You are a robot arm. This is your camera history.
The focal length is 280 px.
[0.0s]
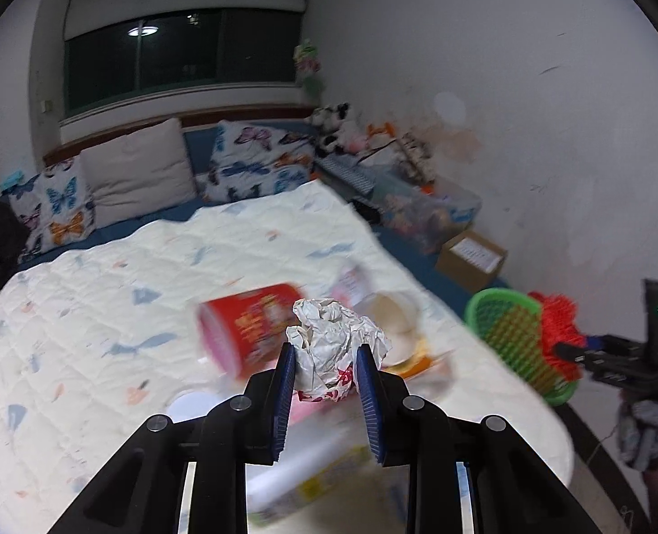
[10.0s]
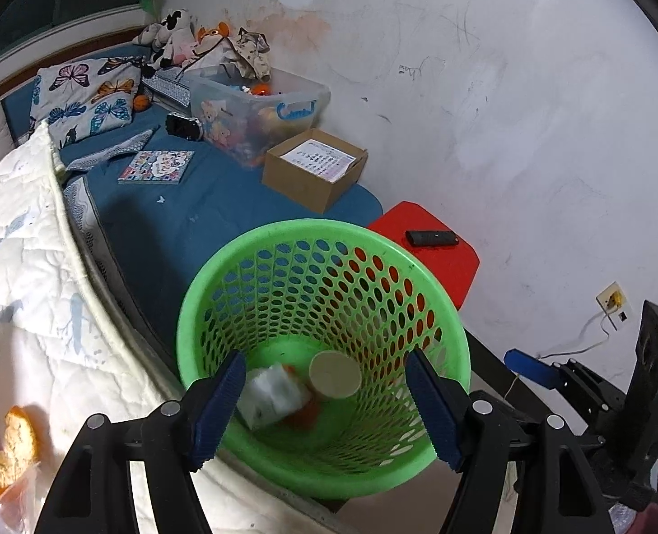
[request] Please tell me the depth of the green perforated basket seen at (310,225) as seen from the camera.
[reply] Around 29.6 cm.
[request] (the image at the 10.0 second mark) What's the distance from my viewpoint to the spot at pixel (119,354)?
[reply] That's 13.1 cm.
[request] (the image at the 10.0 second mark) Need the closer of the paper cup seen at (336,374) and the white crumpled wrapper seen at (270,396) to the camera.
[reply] The white crumpled wrapper, I think.
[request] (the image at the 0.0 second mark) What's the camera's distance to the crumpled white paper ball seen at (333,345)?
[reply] Maybe 12.1 cm.
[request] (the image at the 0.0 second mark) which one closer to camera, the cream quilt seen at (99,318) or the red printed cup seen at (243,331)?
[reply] The red printed cup is closer.
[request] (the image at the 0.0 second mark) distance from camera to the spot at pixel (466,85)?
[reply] Roughly 90.3 cm.
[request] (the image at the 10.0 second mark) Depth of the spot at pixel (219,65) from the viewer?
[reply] 76.5 cm or so.
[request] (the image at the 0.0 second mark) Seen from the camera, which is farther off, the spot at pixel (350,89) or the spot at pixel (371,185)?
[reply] The more distant is the spot at pixel (350,89).
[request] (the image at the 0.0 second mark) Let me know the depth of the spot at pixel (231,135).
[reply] Estimated at 133.6 cm.
